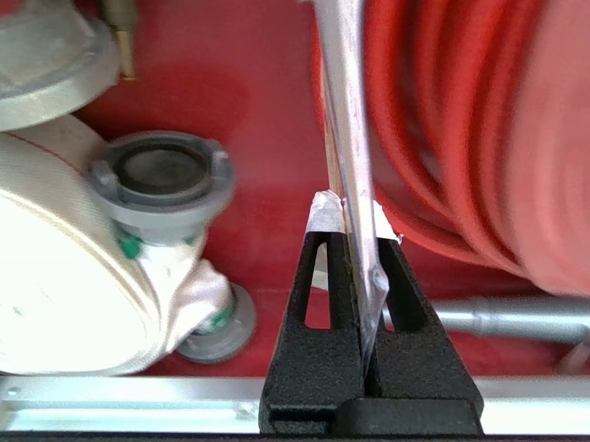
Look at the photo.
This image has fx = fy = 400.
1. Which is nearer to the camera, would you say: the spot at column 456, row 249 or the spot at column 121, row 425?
The spot at column 456, row 249
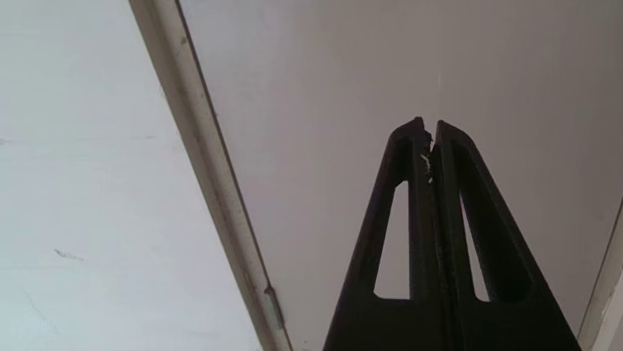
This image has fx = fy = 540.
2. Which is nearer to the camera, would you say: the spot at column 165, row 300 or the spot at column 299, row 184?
The spot at column 299, row 184
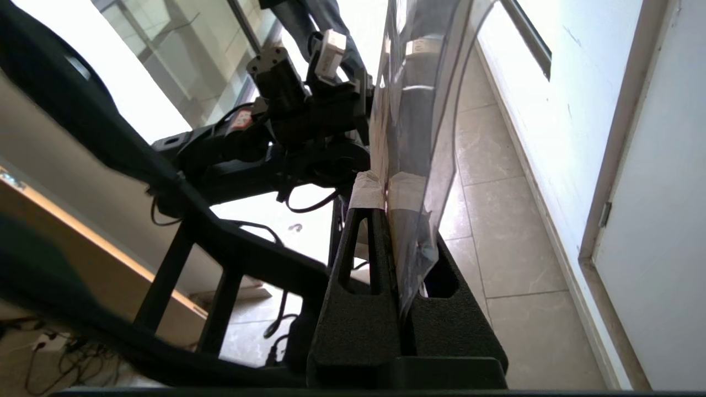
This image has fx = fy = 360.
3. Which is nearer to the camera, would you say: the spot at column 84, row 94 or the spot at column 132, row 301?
The spot at column 84, row 94
